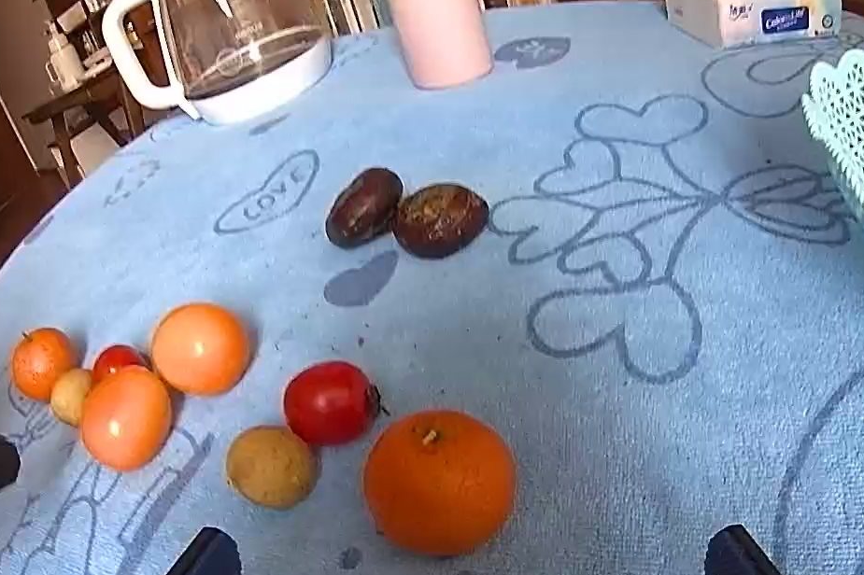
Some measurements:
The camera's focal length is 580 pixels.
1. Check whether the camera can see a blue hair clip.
No.
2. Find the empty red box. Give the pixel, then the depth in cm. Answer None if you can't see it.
None
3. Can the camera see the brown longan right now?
Yes.
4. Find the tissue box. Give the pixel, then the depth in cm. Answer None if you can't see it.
(755, 2), 31.8cm
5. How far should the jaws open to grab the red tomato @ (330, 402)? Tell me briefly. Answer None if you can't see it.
About 2.9cm across.
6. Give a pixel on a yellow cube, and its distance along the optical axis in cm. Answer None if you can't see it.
None
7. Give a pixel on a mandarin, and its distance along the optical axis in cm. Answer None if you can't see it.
(41, 362), 22.9cm
